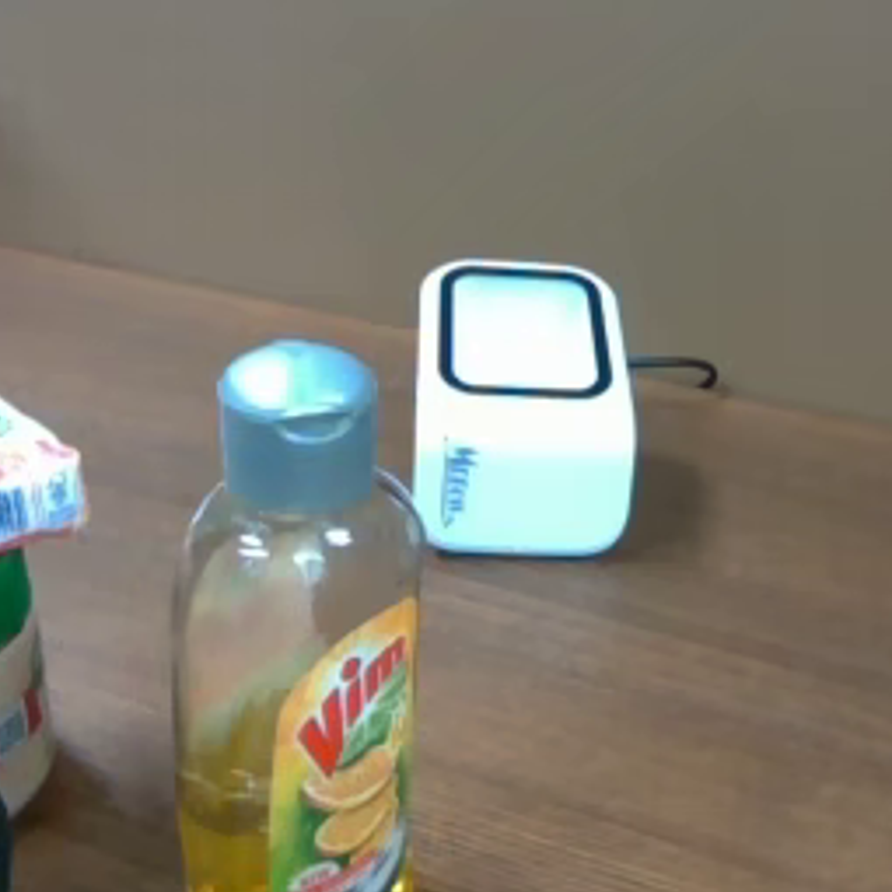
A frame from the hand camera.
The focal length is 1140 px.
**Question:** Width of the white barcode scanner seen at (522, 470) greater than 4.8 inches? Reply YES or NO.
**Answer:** NO

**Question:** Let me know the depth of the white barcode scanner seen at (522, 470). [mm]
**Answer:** 455 millimeters

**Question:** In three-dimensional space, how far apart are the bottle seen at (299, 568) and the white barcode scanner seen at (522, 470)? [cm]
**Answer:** 23.1 centimeters

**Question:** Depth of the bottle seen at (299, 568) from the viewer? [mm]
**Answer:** 227 millimeters

